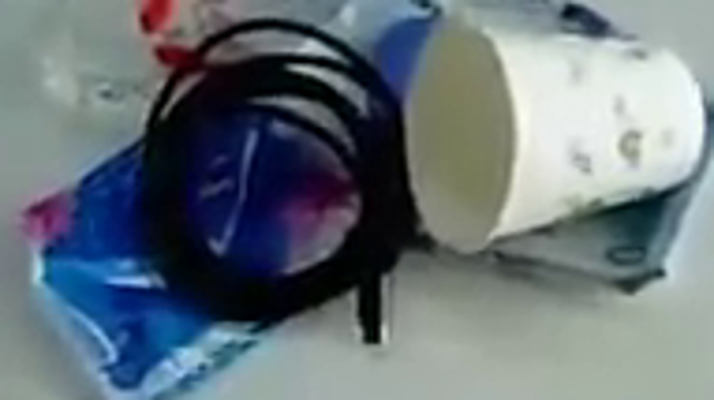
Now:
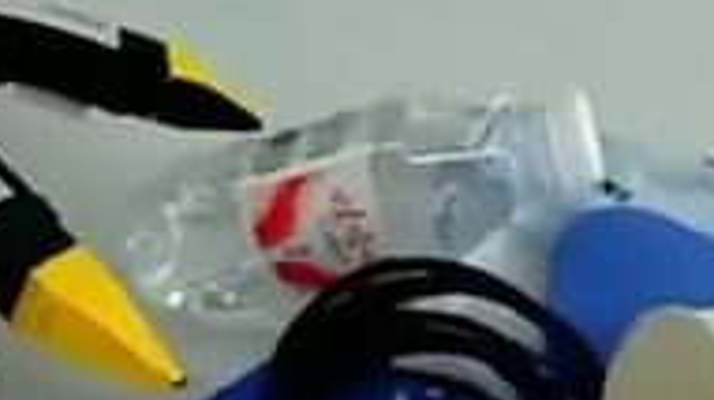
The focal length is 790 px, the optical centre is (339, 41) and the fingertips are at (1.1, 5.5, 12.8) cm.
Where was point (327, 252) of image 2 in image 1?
[196, 30]
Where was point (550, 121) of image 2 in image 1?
out of view
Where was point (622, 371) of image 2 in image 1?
[418, 92]
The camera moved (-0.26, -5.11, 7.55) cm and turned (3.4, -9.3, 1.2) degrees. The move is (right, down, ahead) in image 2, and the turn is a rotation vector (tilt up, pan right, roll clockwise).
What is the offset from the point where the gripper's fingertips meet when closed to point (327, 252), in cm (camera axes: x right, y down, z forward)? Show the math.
Same point in image 1: (196, 30)
Lens distortion: small
Without the rotation = (196, 30) rotated by (-3.4, 9.3, -1.2) degrees = (326, 78)
Disparity in y = 78 - 252 = -174 px
Pixels from centre = 78 - 41 = 37 px
Depth = (focal length * move down - pixels from centre * move ahead) / disparity = (790 * (-5.11) - 37 * 7.55) / (-174) = (-4036.9 - 279.35) / (-174) = -4316.25 / (-174) = 24.8 cm
Right of the camera: about -0.4 cm
Down from the camera: about 6.8 cm
Offset = (right, down, depth) - fingertips = (-0.4, 6.8, 24.8) - (1.1, 5.5, 12.8) = (-1.5, 1.3, 12.0) cm
Would closing now pinch that exact spot? no
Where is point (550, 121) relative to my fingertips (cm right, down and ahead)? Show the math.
Same point in image 1: out of view, so can't triangulate
Depth by eye: about 23.7 cm
Right of the camera: about 6.5 cm
Down from the camera: about 2.5 cm
Offset = (right, down, depth) - fingertips = (6.5, 2.5, 23.7) - (1.1, 5.5, 12.8) = (5.4, -3.0, 10.9) cm
Would closing now pinch that exact spot? no
